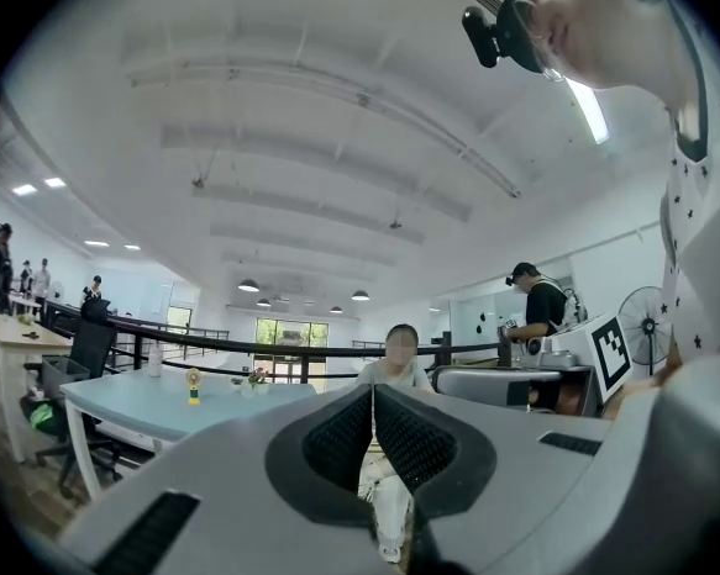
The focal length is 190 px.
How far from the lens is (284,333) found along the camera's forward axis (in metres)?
6.06

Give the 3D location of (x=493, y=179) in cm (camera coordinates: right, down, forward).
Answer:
(184.3, -154.2, 207.7)

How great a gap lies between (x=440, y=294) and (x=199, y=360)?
20.715ft

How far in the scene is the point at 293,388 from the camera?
1013mm

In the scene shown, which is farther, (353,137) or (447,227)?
(447,227)

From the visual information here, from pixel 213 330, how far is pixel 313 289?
11.449ft

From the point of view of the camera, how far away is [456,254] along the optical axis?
153.19 inches

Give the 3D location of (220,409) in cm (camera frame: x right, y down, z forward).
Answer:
(-58.7, 49.7, 59.0)

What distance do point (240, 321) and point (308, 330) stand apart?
238.0 cm

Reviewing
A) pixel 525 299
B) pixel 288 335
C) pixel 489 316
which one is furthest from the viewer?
pixel 288 335

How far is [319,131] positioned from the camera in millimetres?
1955

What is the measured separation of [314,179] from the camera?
2818mm

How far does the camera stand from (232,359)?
18.932 ft

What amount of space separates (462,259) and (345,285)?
13.882 feet

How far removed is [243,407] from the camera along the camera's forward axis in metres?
0.66

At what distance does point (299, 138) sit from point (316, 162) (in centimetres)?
39.0

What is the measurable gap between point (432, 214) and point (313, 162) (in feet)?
7.95

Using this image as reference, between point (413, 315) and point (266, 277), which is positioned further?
point (266, 277)

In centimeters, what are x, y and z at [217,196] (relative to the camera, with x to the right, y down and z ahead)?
(-268.5, -173.3, 290.1)

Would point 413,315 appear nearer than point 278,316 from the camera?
Yes

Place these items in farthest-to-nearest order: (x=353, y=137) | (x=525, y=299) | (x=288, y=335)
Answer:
(x=288, y=335) → (x=525, y=299) → (x=353, y=137)

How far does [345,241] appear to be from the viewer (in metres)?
4.69

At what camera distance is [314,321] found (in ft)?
20.78
